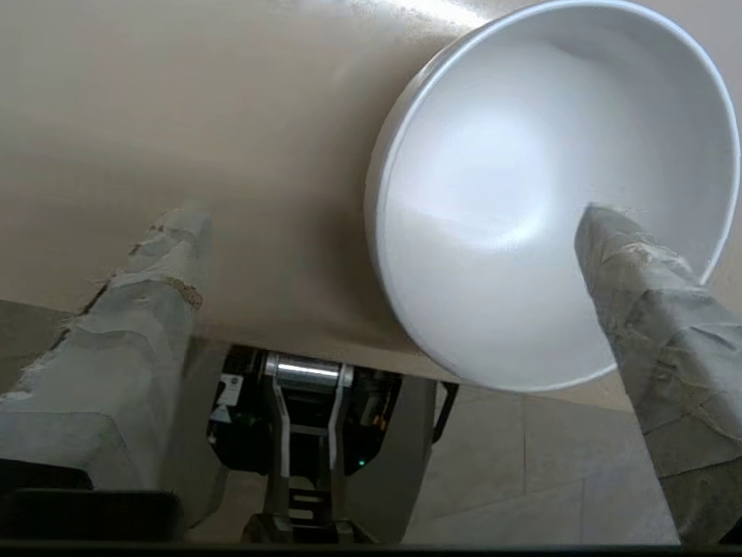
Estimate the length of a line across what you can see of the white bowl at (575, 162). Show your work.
Physical size ≈ 11.0 cm
Opposite edges: (403, 325), (699, 46)
Apparent size = √((699 - 403)² + (325 - 46)²) = 407 px
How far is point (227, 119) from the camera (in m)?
0.19
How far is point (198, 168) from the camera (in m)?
0.20
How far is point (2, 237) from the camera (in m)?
0.19
